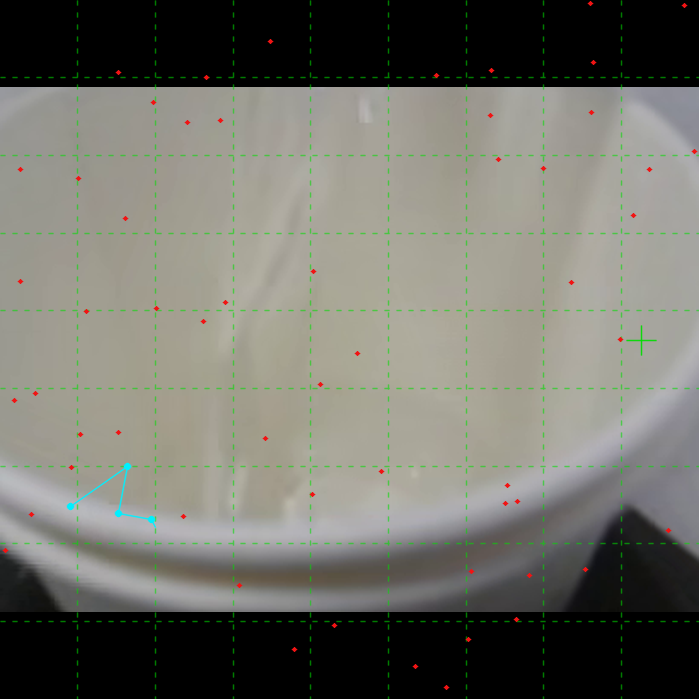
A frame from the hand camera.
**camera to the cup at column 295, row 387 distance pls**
The cup at column 295, row 387 sits about 13.7 centimeters away.

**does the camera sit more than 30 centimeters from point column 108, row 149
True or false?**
false

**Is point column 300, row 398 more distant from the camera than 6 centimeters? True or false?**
true

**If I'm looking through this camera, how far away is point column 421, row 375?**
It's 13.2 centimeters away.

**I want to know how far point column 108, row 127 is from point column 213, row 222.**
The distance is about 2.2 centimeters.

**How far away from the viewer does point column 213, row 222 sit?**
Estimated at 11.8 centimeters.

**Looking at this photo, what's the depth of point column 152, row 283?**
It's about 11.7 centimeters away.

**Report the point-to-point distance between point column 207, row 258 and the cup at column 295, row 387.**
About 2.8 centimeters apart.

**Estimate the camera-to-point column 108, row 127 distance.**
Its depth is about 10.1 centimeters.

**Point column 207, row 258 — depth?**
Somewhere near 12.1 centimeters.

